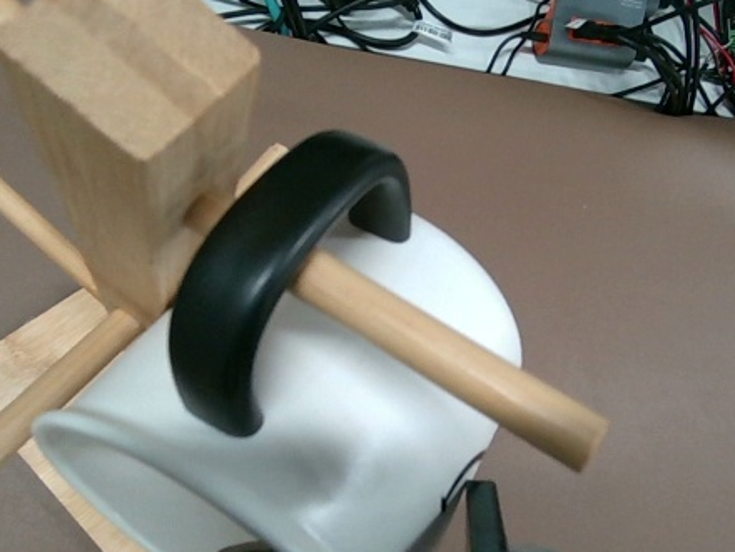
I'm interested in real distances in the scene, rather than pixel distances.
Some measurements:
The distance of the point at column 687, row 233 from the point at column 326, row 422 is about 521 mm.
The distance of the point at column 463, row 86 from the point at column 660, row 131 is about 199 mm.
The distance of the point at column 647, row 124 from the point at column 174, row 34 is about 565 mm.
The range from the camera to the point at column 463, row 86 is 532 mm.
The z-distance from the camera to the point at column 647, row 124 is 575 mm.
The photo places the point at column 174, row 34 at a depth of 100 mm.
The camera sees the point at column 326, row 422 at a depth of 127 mm.
